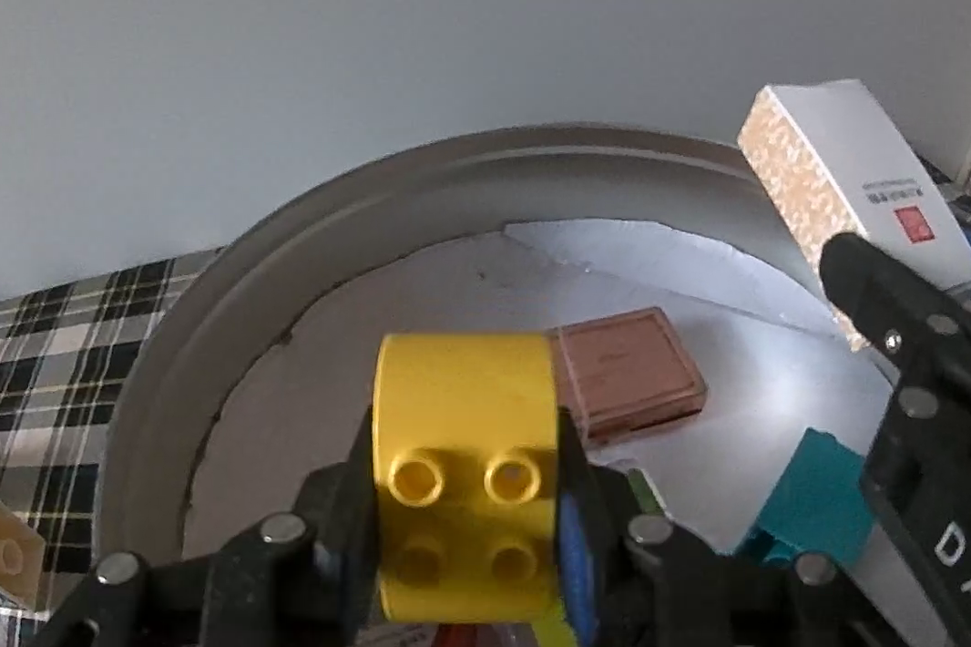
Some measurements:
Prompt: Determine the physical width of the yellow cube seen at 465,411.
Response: 0.029 m.

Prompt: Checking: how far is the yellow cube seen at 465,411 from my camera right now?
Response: 0.088 m.

